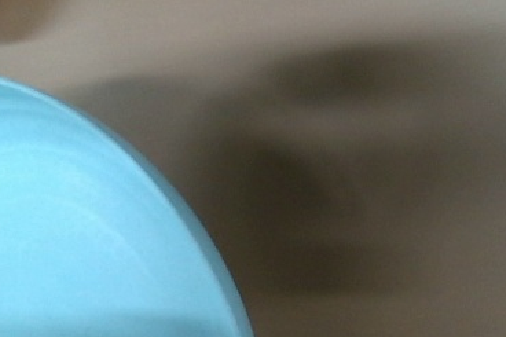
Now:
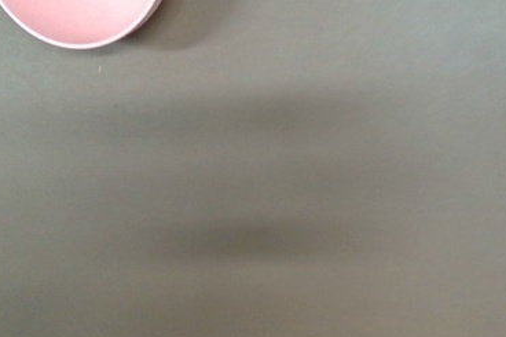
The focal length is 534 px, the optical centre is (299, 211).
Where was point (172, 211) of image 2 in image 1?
hidden
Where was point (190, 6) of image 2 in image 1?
out of view
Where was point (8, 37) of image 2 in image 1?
out of view
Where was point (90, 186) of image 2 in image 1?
out of view
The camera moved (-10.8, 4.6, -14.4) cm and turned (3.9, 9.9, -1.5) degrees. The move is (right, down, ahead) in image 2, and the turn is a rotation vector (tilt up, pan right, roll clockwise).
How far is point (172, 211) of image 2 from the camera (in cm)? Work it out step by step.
Same point in image 1: hidden, so can't triangulate
Estimated depth ≈ 44.3 cm
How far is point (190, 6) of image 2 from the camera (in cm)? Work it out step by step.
Same point in image 1: out of view, so can't triangulate
Estimated depth ≈ 39.6 cm
